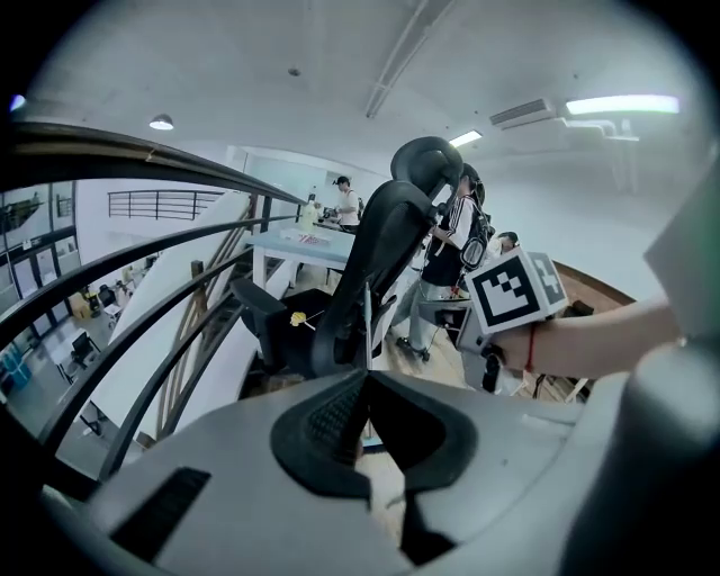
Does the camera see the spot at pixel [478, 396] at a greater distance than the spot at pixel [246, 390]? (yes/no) no
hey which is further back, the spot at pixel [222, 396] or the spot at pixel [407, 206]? Given the spot at pixel [222, 396] and the spot at pixel [407, 206], the farther one from the lens is the spot at pixel [222, 396].
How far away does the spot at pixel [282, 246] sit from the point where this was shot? Judging by eye, the spot at pixel [282, 246] is 0.691 metres from the camera.
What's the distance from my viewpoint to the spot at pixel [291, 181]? Judging by eye, the spot at pixel [291, 181] is 3.959 metres from the camera.
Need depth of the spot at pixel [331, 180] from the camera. The distance between the camera and the spot at pixel [331, 180] comes out to 4.051 metres.
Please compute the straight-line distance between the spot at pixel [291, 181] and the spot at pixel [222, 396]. The spot at pixel [291, 181] and the spot at pixel [222, 396] are 4.929 metres apart.
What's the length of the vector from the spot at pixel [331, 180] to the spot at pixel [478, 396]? In the real scene, the spot at pixel [331, 180] and the spot at pixel [478, 396] are separated by 4.994 metres, point to point.
